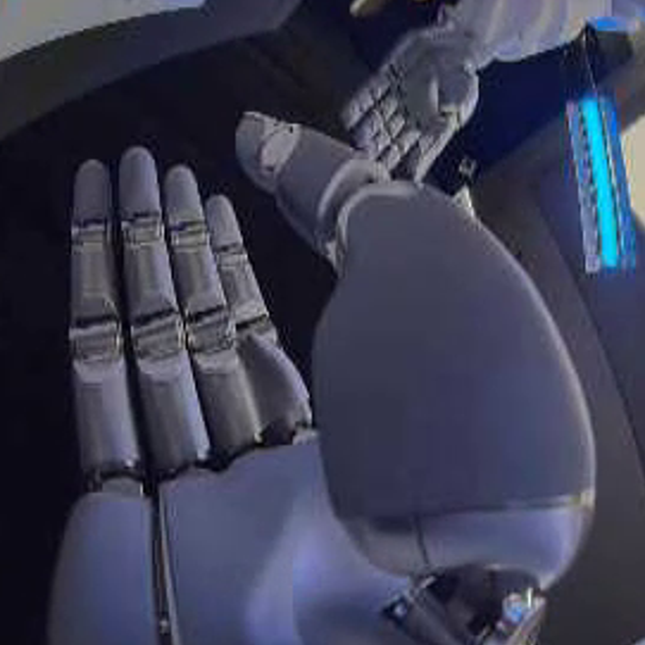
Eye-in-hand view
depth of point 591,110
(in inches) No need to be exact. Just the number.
22
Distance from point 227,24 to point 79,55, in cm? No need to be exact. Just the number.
30
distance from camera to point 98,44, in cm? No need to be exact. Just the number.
21
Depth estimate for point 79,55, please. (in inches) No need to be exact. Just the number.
8
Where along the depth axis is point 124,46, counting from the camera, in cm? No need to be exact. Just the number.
25
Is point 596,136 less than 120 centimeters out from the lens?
yes
